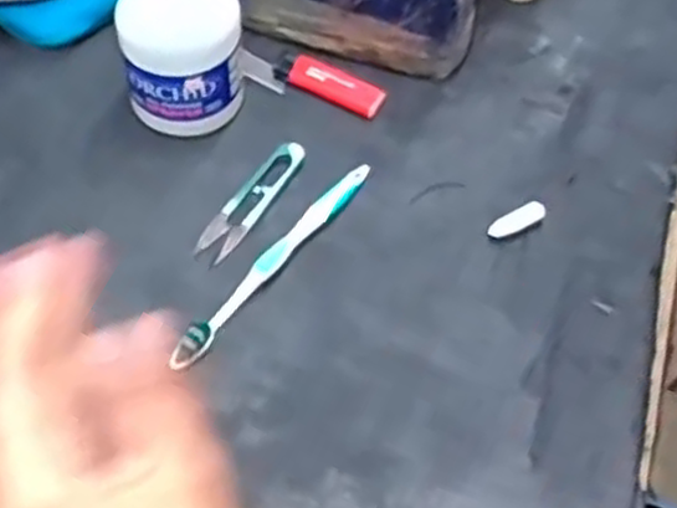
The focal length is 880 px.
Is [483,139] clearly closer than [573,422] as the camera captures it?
No

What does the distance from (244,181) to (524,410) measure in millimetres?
219

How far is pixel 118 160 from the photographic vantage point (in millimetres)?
581

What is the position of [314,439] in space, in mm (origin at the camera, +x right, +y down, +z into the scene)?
(-14, 100, 499)

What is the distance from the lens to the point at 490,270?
0.554 metres

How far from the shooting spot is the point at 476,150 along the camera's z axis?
603mm

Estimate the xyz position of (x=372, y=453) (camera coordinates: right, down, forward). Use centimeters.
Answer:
(1.7, 10.7, 49.7)

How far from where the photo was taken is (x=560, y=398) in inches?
20.18

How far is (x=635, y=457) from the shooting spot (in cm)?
49.9

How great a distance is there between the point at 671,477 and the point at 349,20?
0.947 meters

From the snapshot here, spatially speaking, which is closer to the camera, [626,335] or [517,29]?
[626,335]

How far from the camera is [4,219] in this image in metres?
0.545

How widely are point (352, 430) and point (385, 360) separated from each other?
0.045 metres

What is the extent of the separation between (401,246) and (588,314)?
0.116 metres

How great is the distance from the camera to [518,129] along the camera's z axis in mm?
615

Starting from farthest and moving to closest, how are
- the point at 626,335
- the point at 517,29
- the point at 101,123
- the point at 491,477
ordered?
the point at 517,29
the point at 101,123
the point at 626,335
the point at 491,477

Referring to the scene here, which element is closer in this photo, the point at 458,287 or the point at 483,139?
the point at 458,287

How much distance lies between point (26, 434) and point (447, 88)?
43.3 cm

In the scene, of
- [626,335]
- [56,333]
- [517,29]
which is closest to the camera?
[56,333]

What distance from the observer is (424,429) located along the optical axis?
506mm

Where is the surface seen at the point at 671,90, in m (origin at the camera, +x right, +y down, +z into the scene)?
(0.234, -0.117, 0.635)

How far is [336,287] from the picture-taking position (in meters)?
0.541

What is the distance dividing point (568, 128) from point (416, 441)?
0.247 meters
